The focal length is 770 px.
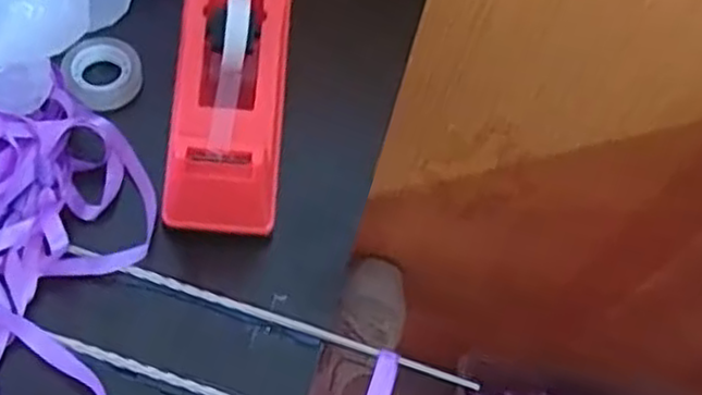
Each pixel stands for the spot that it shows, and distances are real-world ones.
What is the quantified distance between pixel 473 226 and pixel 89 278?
2.245 ft

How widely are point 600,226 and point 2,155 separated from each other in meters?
0.68

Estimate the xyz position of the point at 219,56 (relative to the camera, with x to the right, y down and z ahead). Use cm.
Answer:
(-7.0, -7.4, 40.4)

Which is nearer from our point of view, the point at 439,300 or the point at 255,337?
the point at 255,337

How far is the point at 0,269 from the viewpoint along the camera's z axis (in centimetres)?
37.5

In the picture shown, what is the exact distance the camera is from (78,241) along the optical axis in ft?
1.38

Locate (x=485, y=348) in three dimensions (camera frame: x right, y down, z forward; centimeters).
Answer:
(18.4, 21.2, 110.2)

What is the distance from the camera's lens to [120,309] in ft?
1.29

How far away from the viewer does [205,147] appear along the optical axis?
36.7 centimetres

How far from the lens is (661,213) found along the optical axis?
2.693 feet

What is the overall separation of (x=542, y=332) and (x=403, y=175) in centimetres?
36.5

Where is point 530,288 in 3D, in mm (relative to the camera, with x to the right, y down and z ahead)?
(216, 114, 983)

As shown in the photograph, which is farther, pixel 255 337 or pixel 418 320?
pixel 418 320

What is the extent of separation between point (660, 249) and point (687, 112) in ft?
0.68

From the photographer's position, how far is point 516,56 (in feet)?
2.19

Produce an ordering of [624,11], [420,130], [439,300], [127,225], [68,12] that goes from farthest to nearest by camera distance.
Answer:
[439,300], [420,130], [624,11], [127,225], [68,12]

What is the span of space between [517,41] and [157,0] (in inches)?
12.12

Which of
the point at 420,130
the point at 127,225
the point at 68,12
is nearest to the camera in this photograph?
the point at 68,12

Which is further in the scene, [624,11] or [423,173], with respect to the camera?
[423,173]

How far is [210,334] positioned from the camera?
392 millimetres

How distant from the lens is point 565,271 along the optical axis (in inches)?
36.83

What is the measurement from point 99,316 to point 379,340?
1.918ft

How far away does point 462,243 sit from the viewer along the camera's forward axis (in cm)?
102.7
